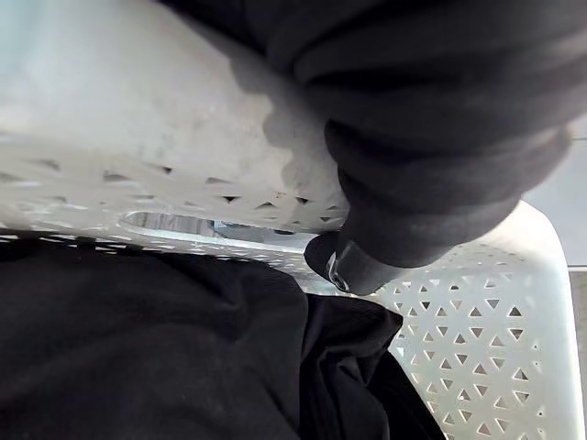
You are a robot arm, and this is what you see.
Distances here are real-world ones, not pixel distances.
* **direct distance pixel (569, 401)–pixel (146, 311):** 18.5 cm
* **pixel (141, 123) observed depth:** 4.8 cm
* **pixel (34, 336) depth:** 7.2 cm
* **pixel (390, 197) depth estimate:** 6.0 cm
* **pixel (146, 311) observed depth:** 9.6 cm
